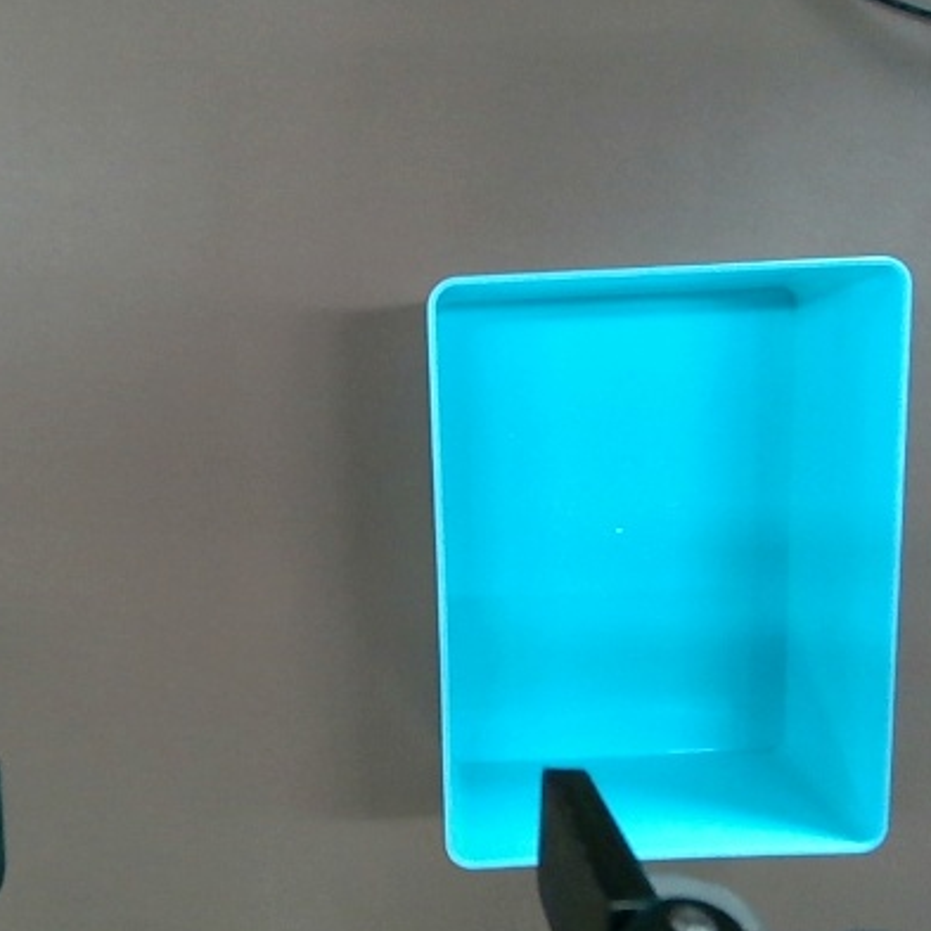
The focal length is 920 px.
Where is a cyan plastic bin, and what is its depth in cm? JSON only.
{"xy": [669, 444], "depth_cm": 57.1}
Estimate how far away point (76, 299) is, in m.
0.566
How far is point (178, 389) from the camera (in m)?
0.573
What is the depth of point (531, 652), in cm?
59.3
